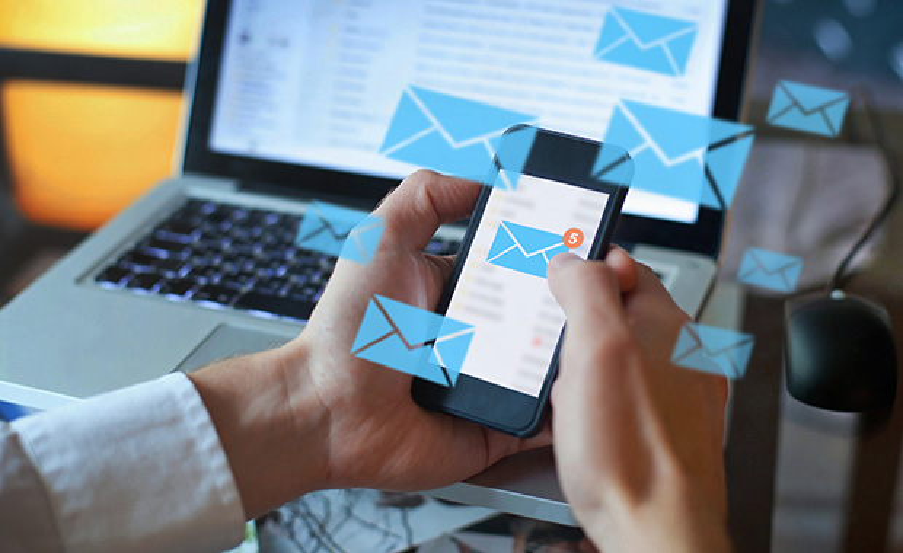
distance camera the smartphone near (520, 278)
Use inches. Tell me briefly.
Estimated at 20.3 inches.
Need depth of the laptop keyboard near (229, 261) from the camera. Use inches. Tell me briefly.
Estimated at 24.9 inches.
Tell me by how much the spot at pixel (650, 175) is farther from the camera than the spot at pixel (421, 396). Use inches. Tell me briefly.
About 4.5 inches.
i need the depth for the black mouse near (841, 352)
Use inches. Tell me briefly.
I'd estimate 21.6 inches.
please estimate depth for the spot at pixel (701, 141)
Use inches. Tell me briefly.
Looks like 24.4 inches.
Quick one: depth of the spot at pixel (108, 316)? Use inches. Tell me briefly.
The spot at pixel (108, 316) sits about 23.0 inches away.
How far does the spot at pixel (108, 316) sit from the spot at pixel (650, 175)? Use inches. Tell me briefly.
Roughly 11.4 inches.
